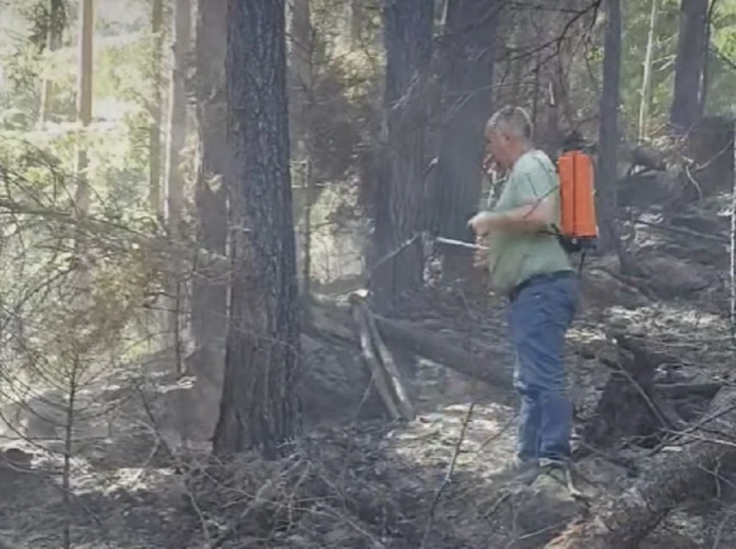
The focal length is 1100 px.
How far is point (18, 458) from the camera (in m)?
6.754
